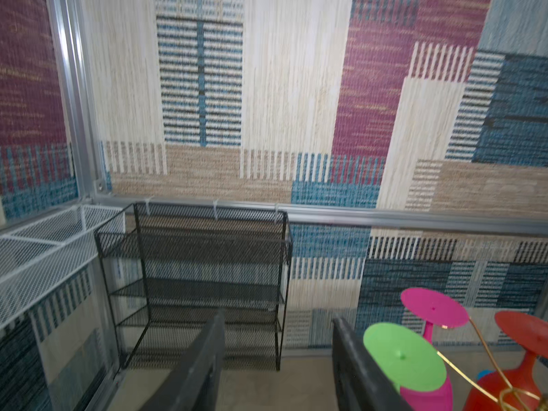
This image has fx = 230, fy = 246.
> Quick sanity check: the spot at pixel (159,172) more than 900 millimeters out from the camera?
nope
> Can you tell how far the spot at pixel (347,149) is from the camera, in millimeters?
roughly 513 millimeters
> Quick one: depth of the spot at pixel (330,224), in millimeters?
roughly 576 millimeters
> How far away does the spot at pixel (499,346) sit from the point where this was shot, in millimeters?
roughly 710 millimeters
